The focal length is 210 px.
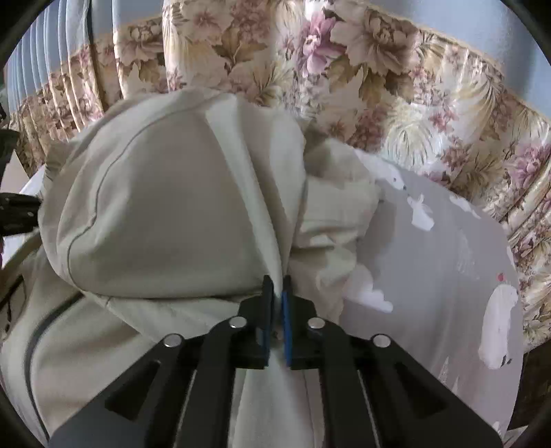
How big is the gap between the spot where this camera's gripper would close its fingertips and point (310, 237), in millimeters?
37

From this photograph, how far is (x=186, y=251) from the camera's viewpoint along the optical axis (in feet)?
0.38

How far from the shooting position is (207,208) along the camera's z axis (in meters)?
0.12

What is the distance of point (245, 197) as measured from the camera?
0.413ft

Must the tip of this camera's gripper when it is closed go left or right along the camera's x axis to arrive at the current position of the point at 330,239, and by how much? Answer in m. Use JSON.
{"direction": "right", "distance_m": 0.035}

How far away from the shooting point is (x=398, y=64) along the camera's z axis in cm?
24.1

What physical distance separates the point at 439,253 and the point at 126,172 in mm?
295

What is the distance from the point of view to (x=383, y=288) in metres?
0.16

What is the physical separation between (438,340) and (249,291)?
6.95 inches

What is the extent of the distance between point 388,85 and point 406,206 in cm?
24.7

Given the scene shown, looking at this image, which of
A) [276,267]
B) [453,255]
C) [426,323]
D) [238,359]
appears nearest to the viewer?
[238,359]

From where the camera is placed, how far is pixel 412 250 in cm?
18.6

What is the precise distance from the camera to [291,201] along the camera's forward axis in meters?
0.13

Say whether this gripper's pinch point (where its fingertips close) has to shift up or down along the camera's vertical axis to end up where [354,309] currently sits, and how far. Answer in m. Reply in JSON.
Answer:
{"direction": "down", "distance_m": 0.029}

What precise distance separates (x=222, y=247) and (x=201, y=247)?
1.3 cm

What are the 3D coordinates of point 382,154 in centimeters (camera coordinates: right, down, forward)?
(22.1, -15.0, 37.9)

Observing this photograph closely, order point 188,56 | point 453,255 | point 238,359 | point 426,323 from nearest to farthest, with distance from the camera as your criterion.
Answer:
point 238,359 → point 426,323 → point 453,255 → point 188,56

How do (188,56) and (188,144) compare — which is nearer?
(188,144)

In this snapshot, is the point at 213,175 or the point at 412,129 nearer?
the point at 213,175

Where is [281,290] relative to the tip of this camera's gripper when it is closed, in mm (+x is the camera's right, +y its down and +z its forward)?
(2, -3, -23)

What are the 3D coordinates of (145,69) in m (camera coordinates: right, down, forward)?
(-0.336, -0.409, 0.353)

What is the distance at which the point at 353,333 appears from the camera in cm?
13.8

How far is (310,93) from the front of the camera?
0.30 meters

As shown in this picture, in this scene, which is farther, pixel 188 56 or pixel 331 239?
pixel 188 56

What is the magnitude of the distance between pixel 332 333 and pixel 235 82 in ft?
1.46

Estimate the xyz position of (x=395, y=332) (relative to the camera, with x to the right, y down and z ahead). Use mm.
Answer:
(98, 86, 137)
